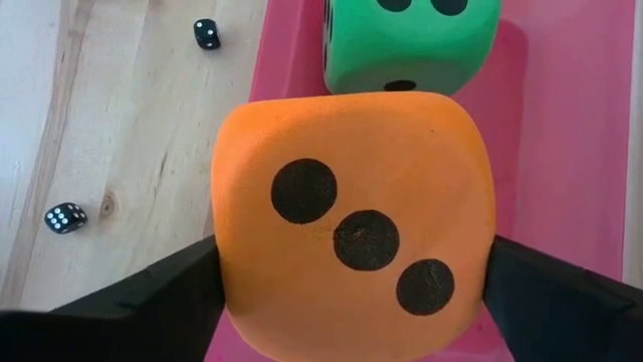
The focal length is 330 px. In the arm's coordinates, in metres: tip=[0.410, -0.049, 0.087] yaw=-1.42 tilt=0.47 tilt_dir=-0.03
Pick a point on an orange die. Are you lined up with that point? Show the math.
Orange die: at (352, 221)
Going straight down, the gripper lands at: (354, 240)
Error right in the image ≈ -0.004 m
Error up in the image ≈ 0.006 m
Image right, in the arm's axes = (cos(yaw), sin(yaw)) = (cos(-1.42), sin(-1.42)) = (0.150, -0.989)
Image up, in the arm's axes = (-sin(yaw), cos(yaw)) = (0.989, 0.150)
Move = error right × image right + error up × image up = -0.004 × (0.150, -0.989) + 0.006 × (0.989, 0.150) = (0.005, 0.005) m
Target = tip + move = (0.410, -0.049) + (0.005, 0.005) = (0.415, -0.044) m
Length of the move = √(0.005² + 0.005²) = 0.007 m
Lined up (within 0.02 m)? 0.007 < 0.02, so yes
